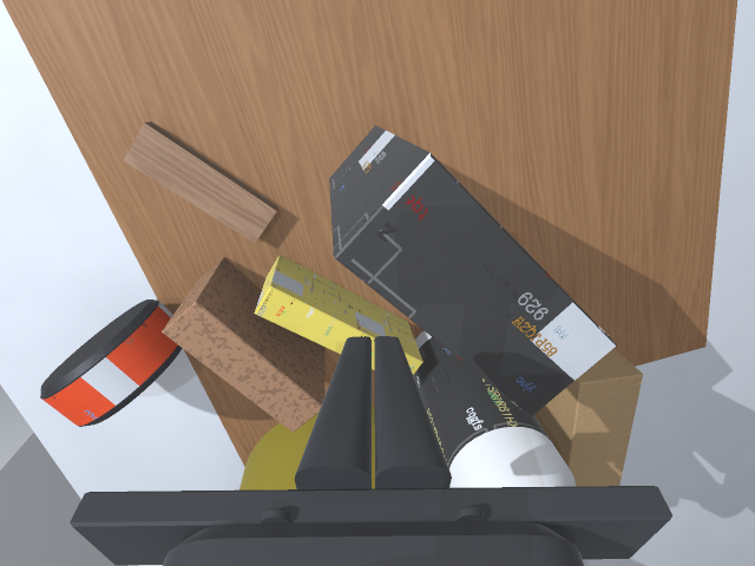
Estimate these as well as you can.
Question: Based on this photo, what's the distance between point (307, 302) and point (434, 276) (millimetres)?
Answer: 131

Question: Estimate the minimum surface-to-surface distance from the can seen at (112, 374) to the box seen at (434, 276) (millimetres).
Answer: 136

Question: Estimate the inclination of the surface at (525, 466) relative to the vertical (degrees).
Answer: 26

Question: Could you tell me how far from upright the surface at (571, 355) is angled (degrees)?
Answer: 90

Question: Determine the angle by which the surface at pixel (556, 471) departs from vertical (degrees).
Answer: 25

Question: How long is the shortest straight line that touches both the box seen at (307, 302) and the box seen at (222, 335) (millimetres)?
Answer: 10

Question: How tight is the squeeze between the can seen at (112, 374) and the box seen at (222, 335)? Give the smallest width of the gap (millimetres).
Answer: 14

